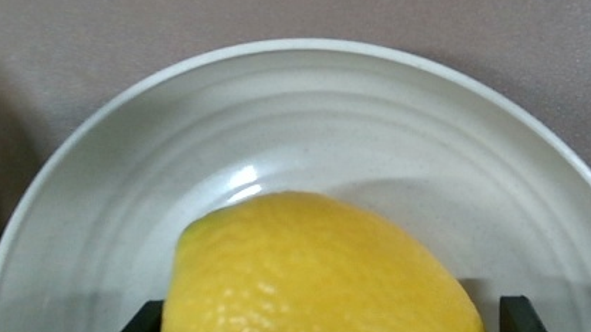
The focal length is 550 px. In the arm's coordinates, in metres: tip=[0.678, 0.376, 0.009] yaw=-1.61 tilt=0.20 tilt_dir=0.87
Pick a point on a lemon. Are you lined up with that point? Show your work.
Lemon: at (330, 324)
Spot straight below the gripper: (339, 305)
Offset right in the image ≈ 0.009 m
Offset up in the image ≈ 0.014 m, ignoring height (the point only appears below the landing spot because of the viewpoint)
Image right, in the arm's axes = (cos(yaw), sin(yaw)) = (cos(-1.61), sin(-1.61)) = (-0.039, -0.999)
Image up, in the arm's axes = (-sin(yaw), cos(yaw)) = (0.999, -0.039)
Move = offset right × image right + offset up × image up = 0.009 × (-0.039, -0.999) + 0.014 × (0.999, -0.039) = (0.014, -0.010) m
Target = tip + move = (0.678, 0.376) + (0.014, -0.010) = (0.692, 0.366) m
Length of the move = √(0.014² + (-0.010)²) = 0.017 m
Lined up (within 0.02 m)? 0.017 < 0.02, so yes
